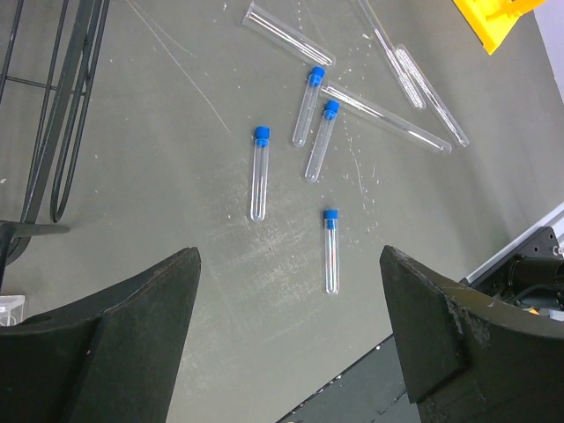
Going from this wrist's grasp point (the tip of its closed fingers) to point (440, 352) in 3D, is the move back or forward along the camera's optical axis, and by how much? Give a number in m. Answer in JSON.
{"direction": "back", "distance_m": 0.060}

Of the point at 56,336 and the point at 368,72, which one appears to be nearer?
the point at 56,336

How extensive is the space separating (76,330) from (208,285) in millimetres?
240

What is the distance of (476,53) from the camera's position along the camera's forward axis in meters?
0.456

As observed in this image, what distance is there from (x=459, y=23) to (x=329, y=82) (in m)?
0.231

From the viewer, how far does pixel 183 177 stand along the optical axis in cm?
29.7

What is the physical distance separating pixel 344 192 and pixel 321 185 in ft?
0.091

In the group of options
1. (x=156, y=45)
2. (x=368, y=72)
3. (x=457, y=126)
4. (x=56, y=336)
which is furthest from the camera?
(x=457, y=126)

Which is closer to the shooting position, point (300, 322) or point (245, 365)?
point (245, 365)

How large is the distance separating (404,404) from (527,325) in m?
0.367

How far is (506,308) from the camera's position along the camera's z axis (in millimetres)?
82

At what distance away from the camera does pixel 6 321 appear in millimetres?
237

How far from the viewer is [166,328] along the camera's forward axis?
0.111m

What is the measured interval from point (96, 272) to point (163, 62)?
0.185m

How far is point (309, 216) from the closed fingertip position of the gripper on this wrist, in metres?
0.196

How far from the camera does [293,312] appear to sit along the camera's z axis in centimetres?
33.0

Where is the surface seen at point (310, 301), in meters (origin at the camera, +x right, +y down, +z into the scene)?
(0.024, 0.088, 0.338)

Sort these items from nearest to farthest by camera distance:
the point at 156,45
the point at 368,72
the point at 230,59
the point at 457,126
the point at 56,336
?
the point at 56,336 → the point at 156,45 → the point at 230,59 → the point at 368,72 → the point at 457,126

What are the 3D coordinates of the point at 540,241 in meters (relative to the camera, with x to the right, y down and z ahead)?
(0.354, 0.042, 0.475)

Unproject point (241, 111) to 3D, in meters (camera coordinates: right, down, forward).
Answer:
(-0.042, -0.094, 0.321)

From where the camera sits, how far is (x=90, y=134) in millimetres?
270

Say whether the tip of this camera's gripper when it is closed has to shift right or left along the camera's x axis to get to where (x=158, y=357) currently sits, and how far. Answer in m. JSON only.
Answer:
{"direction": "left", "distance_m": 0.040}

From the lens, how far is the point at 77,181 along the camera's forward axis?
26.5 centimetres

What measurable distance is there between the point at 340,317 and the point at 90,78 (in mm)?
310

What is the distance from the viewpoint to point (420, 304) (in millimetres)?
102

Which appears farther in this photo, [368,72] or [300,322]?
[368,72]

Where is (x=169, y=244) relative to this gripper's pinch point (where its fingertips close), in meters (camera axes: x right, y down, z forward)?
(-0.099, 0.008, 0.140)
